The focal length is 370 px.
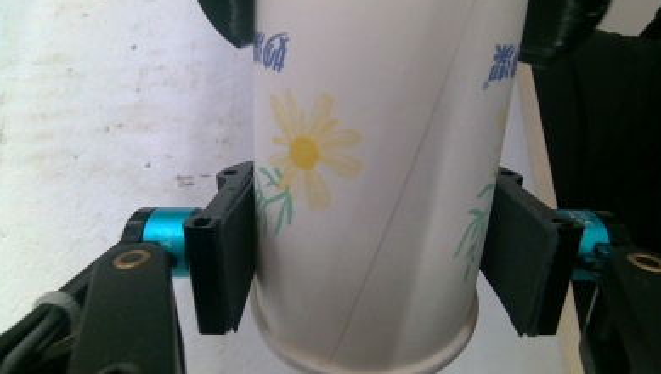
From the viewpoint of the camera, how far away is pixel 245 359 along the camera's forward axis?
6.10 inches

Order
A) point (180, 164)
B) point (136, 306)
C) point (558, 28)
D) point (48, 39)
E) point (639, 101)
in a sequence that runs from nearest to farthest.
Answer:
point (136, 306) < point (558, 28) < point (180, 164) < point (48, 39) < point (639, 101)

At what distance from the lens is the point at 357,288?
0.066 m

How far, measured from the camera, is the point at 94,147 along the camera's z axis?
183 millimetres

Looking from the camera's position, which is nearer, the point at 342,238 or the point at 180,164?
the point at 342,238

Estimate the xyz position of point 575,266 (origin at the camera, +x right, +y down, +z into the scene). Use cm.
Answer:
(4.8, 1.5, 7.2)

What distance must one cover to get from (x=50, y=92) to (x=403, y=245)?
21.4cm

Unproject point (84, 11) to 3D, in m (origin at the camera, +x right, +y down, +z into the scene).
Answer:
(-0.138, -0.099, 0.205)

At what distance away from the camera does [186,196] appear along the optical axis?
17.4cm

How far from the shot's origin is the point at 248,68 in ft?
0.623

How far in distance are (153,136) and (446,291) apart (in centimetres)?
16.4

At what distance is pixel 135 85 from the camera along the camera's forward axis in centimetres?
19.1

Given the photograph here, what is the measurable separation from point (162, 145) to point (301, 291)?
141mm

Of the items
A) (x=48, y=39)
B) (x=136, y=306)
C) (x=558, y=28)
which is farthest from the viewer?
(x=48, y=39)

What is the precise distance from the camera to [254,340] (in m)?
0.157

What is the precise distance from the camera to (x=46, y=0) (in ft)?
0.683

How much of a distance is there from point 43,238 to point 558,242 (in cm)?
20.7

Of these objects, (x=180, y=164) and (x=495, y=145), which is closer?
(x=495, y=145)

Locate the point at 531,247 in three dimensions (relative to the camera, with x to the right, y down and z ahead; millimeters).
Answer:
(38, 11, 69)

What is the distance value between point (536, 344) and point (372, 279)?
0.411 ft

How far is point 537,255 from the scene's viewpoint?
6.7 cm

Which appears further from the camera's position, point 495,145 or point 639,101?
point 639,101

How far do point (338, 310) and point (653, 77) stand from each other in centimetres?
36.9
